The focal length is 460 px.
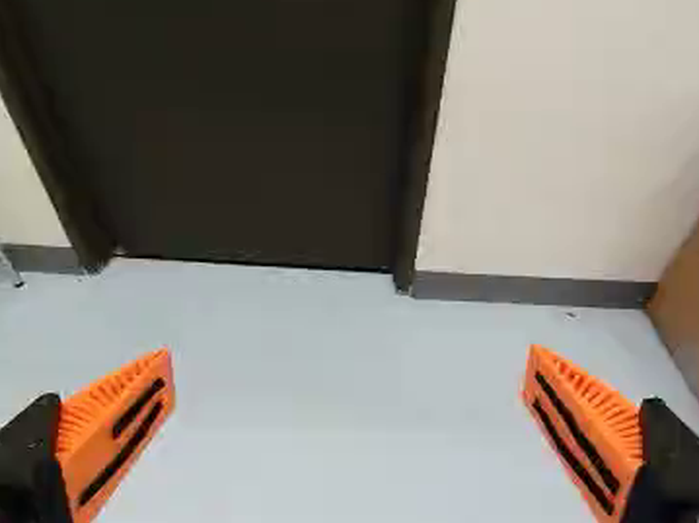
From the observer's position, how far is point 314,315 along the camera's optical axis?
4.097 ft

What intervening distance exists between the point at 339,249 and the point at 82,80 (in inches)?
30.71

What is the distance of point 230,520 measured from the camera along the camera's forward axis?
2.813 feet

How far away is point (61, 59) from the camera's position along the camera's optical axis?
3.426ft

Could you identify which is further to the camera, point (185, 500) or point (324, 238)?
point (324, 238)

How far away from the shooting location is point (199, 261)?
4.609 feet

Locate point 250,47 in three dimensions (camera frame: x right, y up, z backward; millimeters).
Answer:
(-219, 472, -1005)

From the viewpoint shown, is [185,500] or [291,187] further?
[291,187]

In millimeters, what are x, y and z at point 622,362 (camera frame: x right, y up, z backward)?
(682, -254, -1170)

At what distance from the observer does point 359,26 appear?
0.965 metres

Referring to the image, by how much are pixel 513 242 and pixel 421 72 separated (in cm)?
50.4

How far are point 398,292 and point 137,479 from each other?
77.5 centimetres

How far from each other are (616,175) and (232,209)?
0.970 m

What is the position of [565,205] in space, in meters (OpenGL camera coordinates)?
(0.526, 0.138, -1.134)

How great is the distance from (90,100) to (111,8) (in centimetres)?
23.7

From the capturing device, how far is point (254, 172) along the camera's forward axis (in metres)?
1.209

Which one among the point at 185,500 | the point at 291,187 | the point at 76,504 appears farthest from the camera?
the point at 291,187

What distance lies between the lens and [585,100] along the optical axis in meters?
0.967

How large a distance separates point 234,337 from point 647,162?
106.1cm

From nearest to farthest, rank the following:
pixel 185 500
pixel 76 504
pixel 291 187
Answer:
pixel 76 504 → pixel 185 500 → pixel 291 187

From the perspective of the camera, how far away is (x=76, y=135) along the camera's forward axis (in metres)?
1.167

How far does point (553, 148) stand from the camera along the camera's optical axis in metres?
1.042
